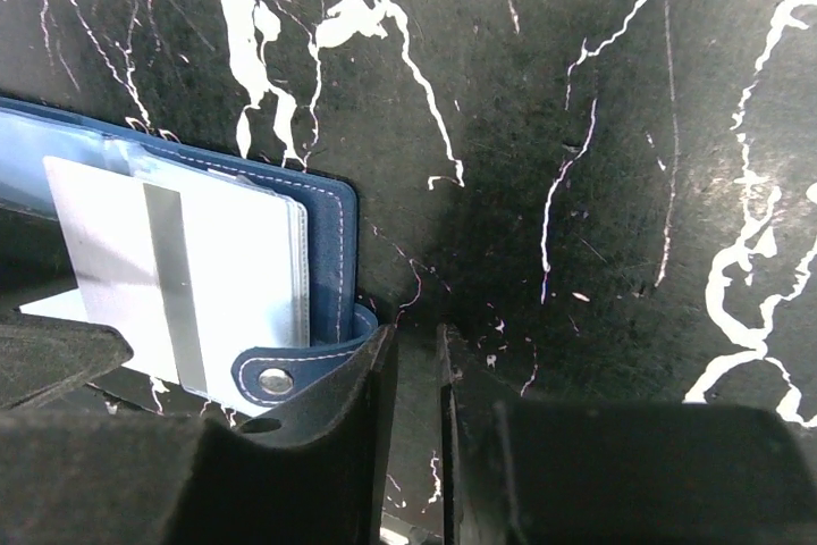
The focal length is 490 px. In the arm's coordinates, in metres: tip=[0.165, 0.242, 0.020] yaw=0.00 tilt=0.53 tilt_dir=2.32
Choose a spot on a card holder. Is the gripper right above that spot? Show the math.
Card holder: at (13, 131)
Spot straight below the gripper: (422, 324)
Gap right in the picture ≈ -0.140 m
Gap up in the picture ≈ 0.053 m
Picture right, in the arm's axes = (cos(yaw), sin(yaw)) = (cos(0.00), sin(0.00)) = (1.000, 0.000)
Picture up, in the arm's axes = (-sin(yaw), cos(yaw)) = (0.000, 1.000)
Move = gap right × picture right + gap up × picture up = -0.140 × (1.000, 0.000) + 0.053 × (0.000, 1.000) = (-0.140, 0.053) m
Goal = tip + move = (0.165, 0.242) + (-0.140, 0.053) = (0.025, 0.295) m
Length of the move = √((-0.140)² + 0.053²) = 0.150 m
Lined up (within 0.02 m)? 0.150 ≥ 0.02, so no
